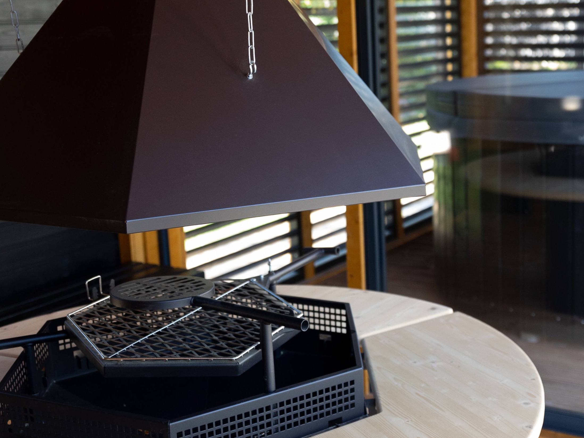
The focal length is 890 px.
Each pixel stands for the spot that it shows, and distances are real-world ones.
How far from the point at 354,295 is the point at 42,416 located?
101 cm

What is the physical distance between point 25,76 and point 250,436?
2.83ft

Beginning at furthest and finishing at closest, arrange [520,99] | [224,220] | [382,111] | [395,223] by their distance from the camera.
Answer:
[395,223] → [520,99] → [382,111] → [224,220]

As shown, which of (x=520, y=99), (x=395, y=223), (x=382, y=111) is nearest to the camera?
(x=382, y=111)

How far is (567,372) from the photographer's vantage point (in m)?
3.03

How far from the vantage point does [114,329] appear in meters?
1.95

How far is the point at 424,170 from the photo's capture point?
230 centimetres

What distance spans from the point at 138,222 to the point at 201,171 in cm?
16

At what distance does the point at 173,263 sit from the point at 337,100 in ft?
7.70

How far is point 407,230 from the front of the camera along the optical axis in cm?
348

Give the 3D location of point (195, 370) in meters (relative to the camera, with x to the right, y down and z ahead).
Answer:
(-0.18, 0.29, 1.76)

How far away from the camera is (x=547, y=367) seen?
3.07 m

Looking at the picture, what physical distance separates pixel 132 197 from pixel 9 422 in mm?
514

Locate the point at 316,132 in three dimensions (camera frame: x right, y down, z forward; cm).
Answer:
(5, -17, 171)

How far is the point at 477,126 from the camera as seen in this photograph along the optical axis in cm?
310

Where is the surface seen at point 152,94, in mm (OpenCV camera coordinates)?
(-254, -231, 1683)

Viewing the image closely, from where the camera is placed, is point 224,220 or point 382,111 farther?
point 382,111

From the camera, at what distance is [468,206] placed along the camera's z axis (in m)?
3.24

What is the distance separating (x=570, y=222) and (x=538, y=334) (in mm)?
444

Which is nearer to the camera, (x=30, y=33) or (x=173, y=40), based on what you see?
(x=173, y=40)

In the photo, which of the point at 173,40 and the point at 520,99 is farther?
the point at 520,99

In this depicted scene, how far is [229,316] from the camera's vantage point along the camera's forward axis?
6.59 feet

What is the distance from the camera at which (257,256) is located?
4.42 metres
